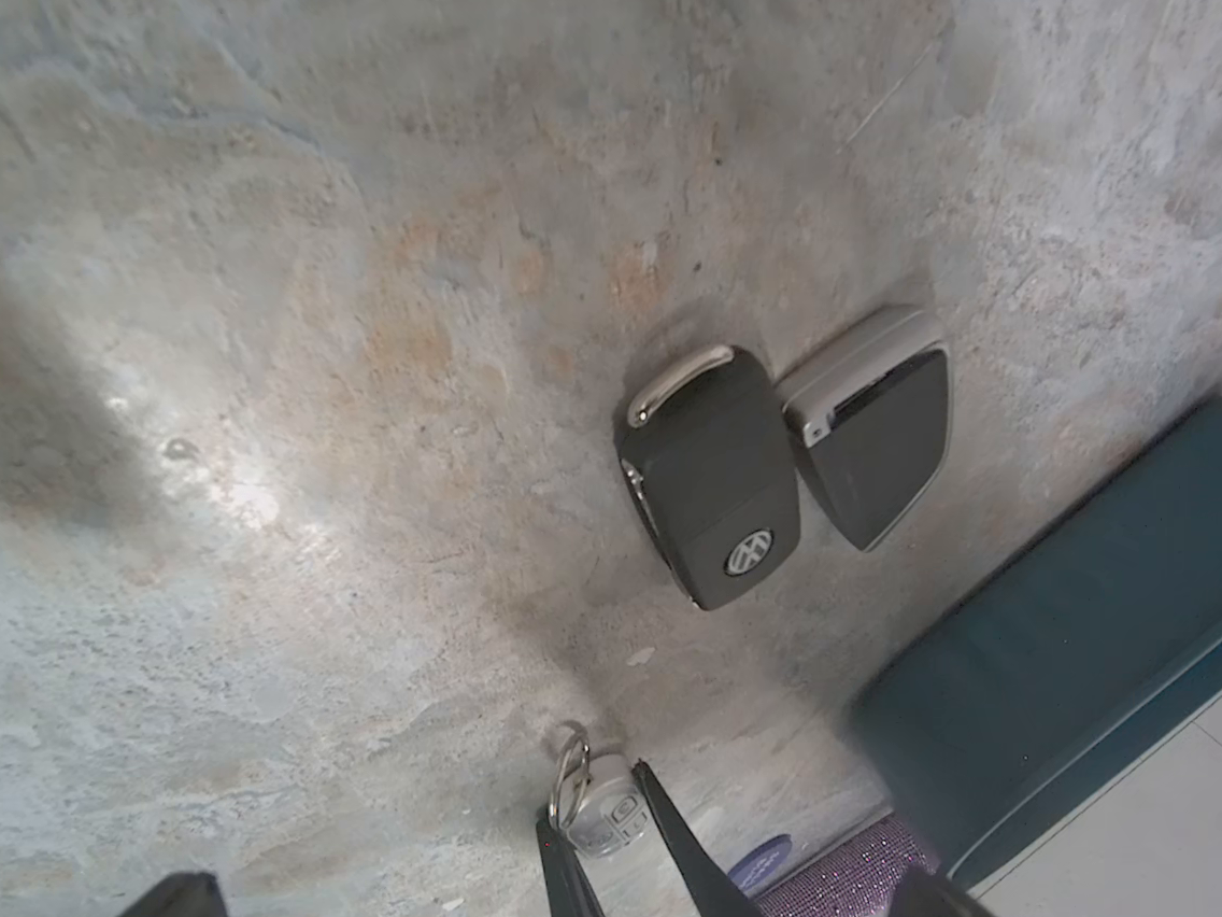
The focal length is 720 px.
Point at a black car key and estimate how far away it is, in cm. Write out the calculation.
Location: (707, 461)
Edge pixels: (638, 507), (789, 445)
Apparent size = √((789 - 638)² + (507 - 445)²) = 163 px
Real size ≈ 3.4 cm
Depth = focal length × real size / apparent size = 720 × 3.4 / 163 = 15.0 cm
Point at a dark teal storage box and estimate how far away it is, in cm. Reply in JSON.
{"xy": [1122, 622], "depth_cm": 26.5}
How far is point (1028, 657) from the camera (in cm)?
27.5
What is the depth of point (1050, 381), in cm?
22.3
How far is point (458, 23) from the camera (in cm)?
8.8
